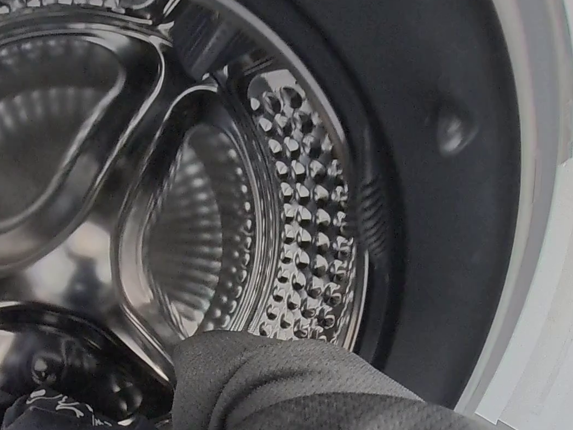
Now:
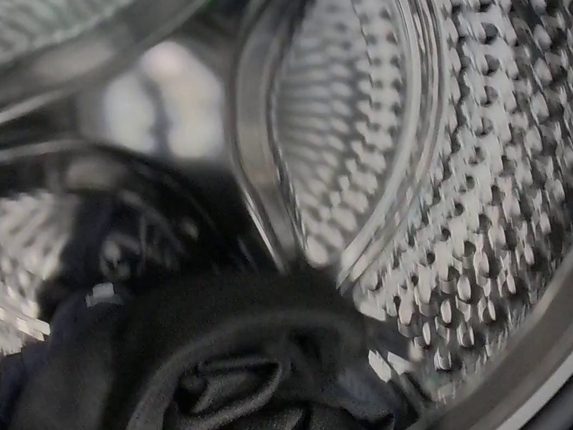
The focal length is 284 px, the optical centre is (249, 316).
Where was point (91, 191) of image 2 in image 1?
[20, 326]
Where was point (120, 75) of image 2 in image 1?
[41, 258]
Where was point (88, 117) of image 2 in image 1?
[18, 287]
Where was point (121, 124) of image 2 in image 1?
[43, 289]
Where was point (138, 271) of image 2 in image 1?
[62, 375]
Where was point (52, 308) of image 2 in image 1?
[0, 411]
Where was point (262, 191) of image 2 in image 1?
[142, 317]
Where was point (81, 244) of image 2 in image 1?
[15, 362]
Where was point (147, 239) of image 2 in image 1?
[66, 352]
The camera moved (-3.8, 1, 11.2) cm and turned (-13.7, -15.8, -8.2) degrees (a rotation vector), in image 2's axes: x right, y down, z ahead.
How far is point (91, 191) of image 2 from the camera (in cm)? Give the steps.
Match in image 1: (20, 326)
Lens distortion: too large to triangulate
Depth by eye ~ 18.2 cm
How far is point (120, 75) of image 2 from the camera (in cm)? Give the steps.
Match in image 1: (41, 258)
Lens distortion: too large to triangulate
Depth by eye ~ 13.0 cm
